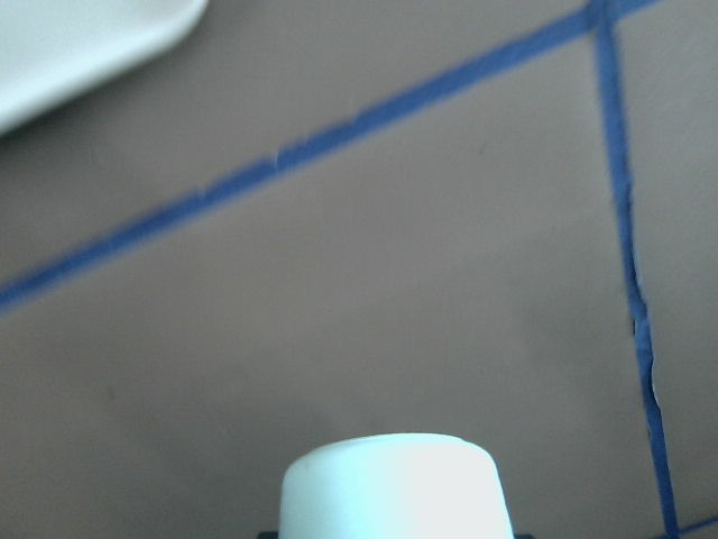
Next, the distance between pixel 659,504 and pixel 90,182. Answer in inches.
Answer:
16.7
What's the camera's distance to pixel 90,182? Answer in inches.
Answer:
8.2
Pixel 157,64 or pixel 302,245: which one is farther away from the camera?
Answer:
pixel 302,245
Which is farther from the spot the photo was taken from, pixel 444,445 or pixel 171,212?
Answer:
pixel 171,212
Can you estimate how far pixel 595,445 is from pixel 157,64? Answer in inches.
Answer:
12.9
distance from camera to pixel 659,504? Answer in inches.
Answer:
15.0
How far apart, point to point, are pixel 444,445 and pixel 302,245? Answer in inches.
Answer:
5.0
